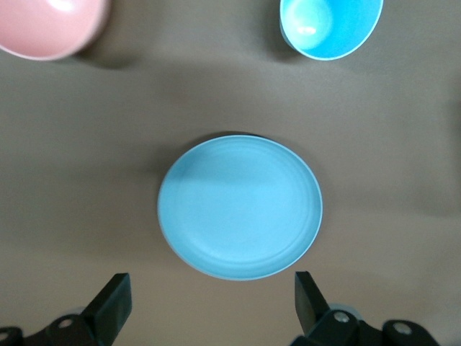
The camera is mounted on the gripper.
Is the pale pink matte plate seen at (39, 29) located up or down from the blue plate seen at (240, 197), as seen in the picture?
Up
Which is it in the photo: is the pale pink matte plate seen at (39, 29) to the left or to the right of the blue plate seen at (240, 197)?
Left
